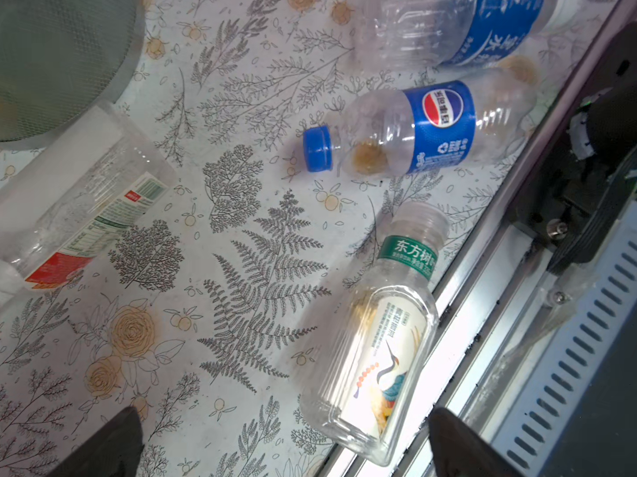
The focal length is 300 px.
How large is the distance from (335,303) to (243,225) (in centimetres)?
9.9

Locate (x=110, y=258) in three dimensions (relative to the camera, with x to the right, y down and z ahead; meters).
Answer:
(-0.176, 0.016, 0.234)

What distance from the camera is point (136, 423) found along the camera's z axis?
82mm

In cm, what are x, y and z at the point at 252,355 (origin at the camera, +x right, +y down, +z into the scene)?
(-5.4, 9.0, 23.3)

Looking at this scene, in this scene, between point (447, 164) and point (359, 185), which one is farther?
point (359, 185)

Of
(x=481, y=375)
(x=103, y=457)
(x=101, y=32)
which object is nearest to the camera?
(x=103, y=457)

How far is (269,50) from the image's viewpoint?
0.894 feet

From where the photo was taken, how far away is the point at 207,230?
9.62 inches

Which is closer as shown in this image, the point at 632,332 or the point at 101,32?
the point at 101,32

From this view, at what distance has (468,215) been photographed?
26.7 cm

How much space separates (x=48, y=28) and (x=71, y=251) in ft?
0.43

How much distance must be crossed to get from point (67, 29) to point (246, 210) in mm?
159

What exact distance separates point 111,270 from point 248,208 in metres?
0.12

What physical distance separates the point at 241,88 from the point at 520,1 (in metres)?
0.22

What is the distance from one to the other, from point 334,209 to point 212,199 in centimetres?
10.5

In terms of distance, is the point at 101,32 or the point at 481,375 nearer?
the point at 101,32

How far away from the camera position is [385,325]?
0.19m

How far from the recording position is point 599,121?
0.23 meters

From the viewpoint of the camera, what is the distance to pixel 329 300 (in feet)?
0.81

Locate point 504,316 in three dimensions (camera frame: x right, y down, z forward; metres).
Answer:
(0.151, 0.060, 0.256)

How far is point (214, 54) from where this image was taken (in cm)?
26.8

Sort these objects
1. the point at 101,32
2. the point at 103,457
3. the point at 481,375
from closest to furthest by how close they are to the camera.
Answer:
the point at 103,457 → the point at 101,32 → the point at 481,375

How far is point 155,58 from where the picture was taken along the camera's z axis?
0.858 ft
